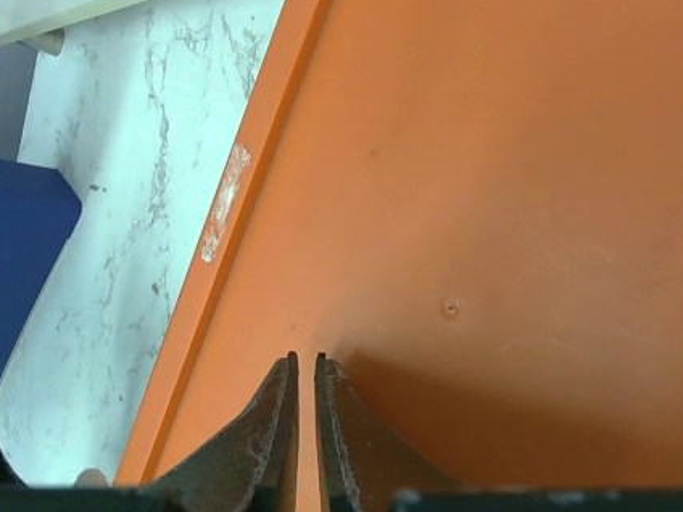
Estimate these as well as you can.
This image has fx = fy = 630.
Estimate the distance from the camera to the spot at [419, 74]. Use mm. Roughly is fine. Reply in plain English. 142 millimeters or so.
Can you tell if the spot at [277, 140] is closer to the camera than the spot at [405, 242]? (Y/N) N
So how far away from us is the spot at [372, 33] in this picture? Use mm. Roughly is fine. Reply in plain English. About 151 millimeters from the camera.
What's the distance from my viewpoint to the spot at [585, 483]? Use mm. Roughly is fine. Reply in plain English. I'd say 110 millimeters.
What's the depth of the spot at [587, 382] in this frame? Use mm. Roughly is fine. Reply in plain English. The spot at [587, 382] sits about 111 millimeters away.
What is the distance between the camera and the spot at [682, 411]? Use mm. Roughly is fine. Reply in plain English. Somewhere near 101 millimeters.
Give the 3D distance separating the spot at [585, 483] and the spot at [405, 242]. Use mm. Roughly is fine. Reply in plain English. The distance is about 60 millimeters.
